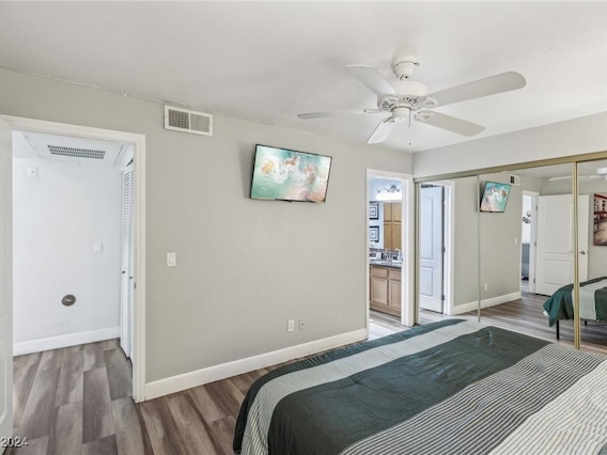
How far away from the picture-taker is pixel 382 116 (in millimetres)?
2953

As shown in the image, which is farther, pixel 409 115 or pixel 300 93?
pixel 300 93

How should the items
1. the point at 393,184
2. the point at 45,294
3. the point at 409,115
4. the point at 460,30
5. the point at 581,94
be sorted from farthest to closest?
the point at 393,184 → the point at 45,294 → the point at 581,94 → the point at 409,115 → the point at 460,30

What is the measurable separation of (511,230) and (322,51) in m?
3.07

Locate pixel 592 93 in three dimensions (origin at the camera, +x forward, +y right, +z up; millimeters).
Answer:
(2404, 2217, 1027)

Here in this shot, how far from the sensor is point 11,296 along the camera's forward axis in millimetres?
2060

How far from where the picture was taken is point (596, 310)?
2842mm

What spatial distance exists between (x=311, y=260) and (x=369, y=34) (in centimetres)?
233

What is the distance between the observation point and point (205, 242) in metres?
2.89

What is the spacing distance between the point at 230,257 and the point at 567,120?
3.39 m

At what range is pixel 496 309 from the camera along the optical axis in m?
3.73

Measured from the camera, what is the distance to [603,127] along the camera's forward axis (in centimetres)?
270

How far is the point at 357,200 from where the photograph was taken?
12.8ft

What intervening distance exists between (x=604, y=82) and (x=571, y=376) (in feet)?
6.68

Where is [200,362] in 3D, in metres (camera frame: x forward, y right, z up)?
(2.87, -0.92, -1.21)

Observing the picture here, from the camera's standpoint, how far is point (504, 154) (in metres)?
3.41

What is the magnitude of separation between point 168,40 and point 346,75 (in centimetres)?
110

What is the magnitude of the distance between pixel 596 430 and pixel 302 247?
259 cm

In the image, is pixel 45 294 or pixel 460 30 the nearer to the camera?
pixel 460 30

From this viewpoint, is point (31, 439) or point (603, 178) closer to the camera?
point (31, 439)

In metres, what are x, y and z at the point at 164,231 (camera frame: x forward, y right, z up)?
(2.68, -1.16, -0.03)

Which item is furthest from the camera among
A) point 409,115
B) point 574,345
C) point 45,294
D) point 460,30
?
point 45,294

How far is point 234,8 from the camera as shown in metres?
1.51
